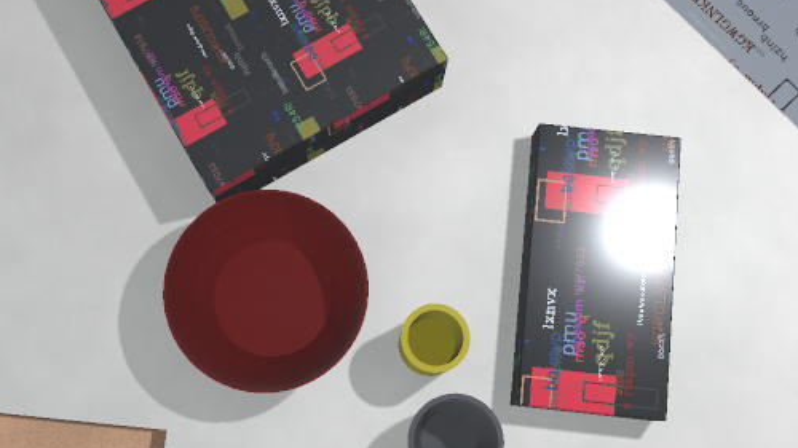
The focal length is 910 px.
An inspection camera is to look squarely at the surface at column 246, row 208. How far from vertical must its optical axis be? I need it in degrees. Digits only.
65

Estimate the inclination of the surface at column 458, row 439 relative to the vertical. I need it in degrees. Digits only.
90

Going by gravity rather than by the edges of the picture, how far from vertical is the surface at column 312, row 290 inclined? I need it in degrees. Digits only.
90

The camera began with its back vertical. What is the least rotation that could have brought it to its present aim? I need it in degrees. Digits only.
78

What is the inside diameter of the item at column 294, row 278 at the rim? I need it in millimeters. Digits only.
107

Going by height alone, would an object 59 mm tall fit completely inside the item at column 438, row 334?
Nope.

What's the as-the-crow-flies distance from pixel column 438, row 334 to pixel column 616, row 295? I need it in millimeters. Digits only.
100

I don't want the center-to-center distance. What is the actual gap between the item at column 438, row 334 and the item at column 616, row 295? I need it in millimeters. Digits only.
30

